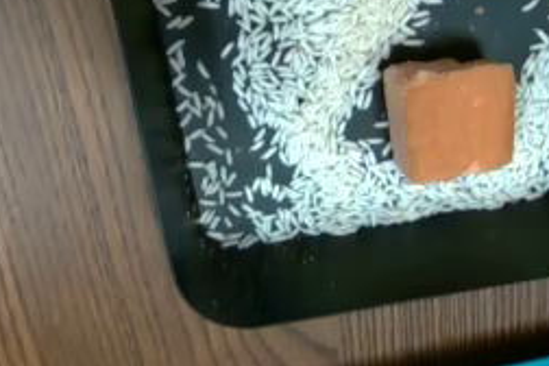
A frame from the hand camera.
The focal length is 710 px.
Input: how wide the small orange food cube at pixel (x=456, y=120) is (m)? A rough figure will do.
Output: Around 0.04 m
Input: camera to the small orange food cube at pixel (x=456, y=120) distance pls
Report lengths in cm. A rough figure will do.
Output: Around 23 cm
